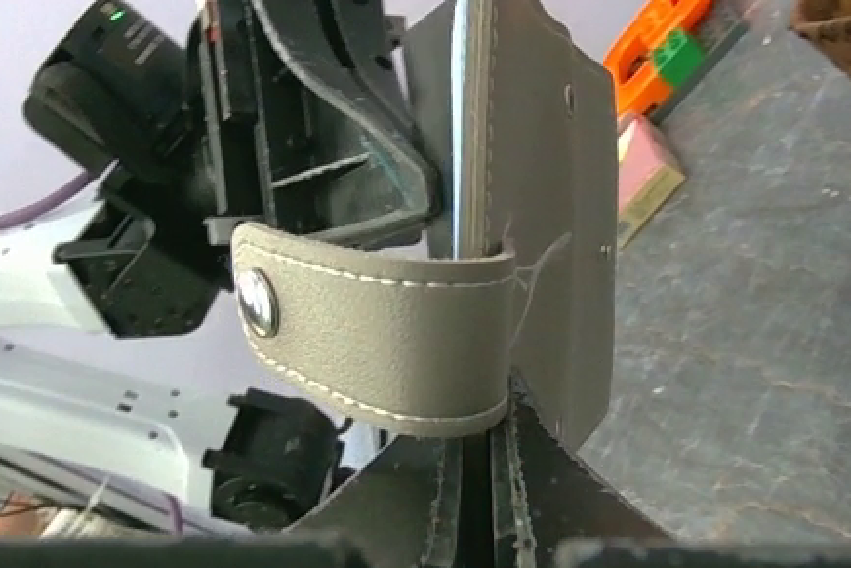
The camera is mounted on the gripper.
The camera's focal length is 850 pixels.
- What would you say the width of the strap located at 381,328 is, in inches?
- 0.8 inches
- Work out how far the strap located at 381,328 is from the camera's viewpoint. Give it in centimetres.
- 9.8 centimetres
